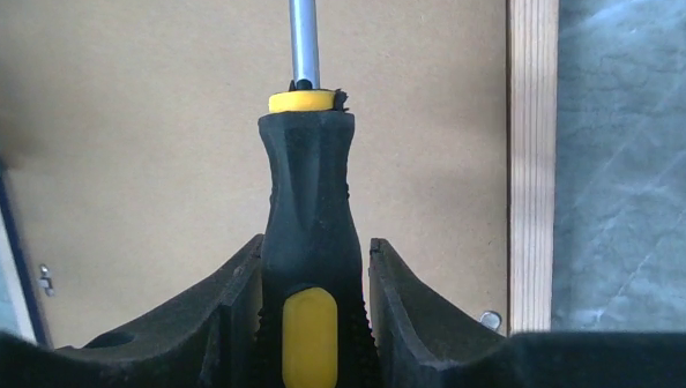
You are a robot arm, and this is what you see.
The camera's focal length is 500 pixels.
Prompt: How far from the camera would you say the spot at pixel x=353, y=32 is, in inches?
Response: 8.1 inches

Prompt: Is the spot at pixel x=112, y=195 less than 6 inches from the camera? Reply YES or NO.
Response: NO

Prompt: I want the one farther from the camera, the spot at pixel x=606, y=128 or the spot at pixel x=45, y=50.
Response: The spot at pixel x=45, y=50

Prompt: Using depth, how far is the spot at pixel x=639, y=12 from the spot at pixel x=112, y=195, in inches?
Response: 10.5 inches

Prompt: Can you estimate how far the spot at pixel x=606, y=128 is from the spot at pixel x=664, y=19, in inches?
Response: 1.6 inches

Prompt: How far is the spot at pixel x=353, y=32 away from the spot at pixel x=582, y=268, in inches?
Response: 5.2 inches

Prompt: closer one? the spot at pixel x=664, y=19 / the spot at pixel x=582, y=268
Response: The spot at pixel x=664, y=19

